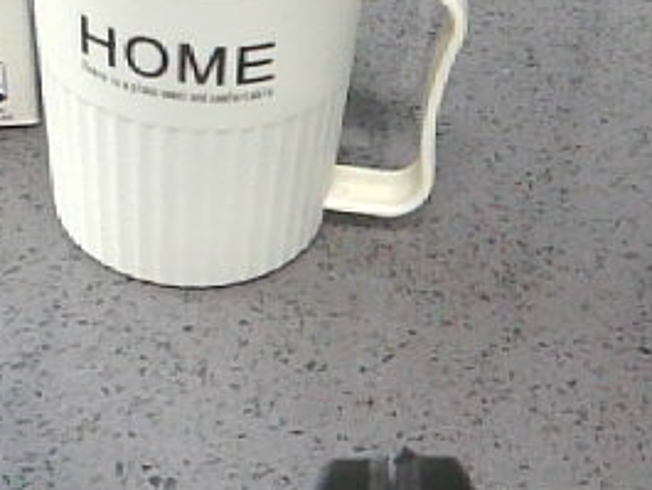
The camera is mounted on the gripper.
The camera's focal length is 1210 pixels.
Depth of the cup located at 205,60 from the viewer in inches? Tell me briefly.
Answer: The cup located at 205,60 has a depth from the camera of 10.7 in.
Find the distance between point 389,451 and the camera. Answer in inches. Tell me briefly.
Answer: Looking through the camera, point 389,451 is about 11.4 in away.
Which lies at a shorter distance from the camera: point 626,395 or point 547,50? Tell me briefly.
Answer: Between point 626,395 and point 547,50, the one closer to the camera is point 626,395.
